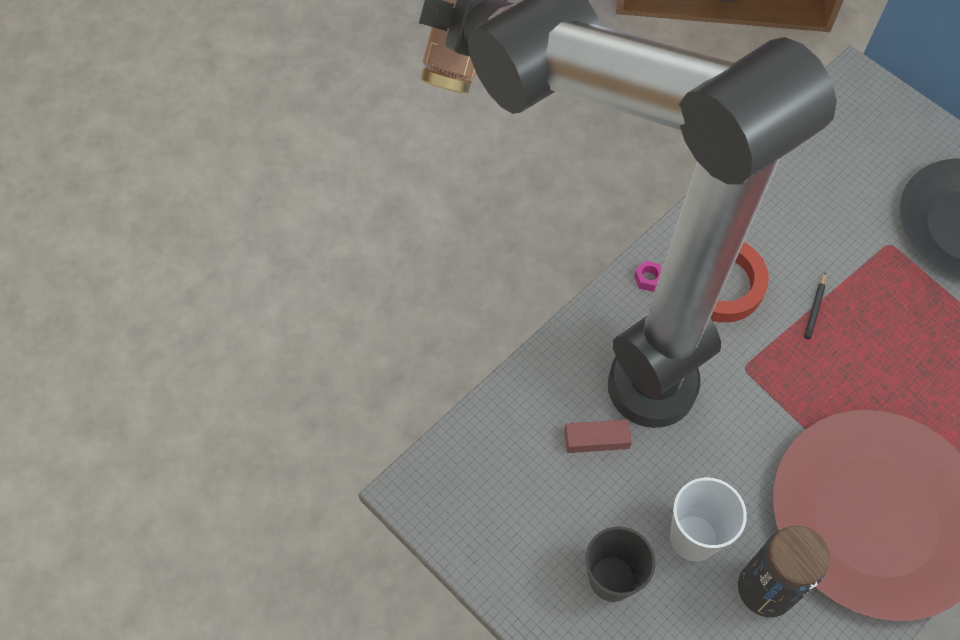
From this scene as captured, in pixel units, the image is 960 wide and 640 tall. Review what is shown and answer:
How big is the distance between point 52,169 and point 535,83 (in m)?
1.87

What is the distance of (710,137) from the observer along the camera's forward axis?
2.834 feet

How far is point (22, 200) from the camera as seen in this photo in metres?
2.48

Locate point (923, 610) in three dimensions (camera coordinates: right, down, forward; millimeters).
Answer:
(478, 313, 1216)

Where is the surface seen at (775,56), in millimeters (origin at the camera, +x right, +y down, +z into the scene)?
(222, -198, 850)

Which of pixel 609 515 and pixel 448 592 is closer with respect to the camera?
pixel 609 515

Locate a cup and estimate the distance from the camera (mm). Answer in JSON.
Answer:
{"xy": [619, 563], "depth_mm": 1255}

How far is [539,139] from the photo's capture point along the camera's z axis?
256.6cm

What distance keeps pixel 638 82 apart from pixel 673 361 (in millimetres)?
404

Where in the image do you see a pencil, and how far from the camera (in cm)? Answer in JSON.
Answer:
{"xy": [815, 308], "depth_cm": 139.7}

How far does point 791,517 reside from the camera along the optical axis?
126.8 centimetres

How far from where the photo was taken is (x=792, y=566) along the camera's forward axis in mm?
1111

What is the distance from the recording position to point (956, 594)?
1.22 metres

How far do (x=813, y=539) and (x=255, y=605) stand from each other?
4.113ft

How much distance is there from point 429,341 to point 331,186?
442mm

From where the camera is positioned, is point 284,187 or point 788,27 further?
point 788,27

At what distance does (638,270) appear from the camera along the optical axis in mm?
1410

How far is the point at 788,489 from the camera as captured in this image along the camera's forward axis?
4.203ft

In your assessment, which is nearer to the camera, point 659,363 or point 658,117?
point 658,117
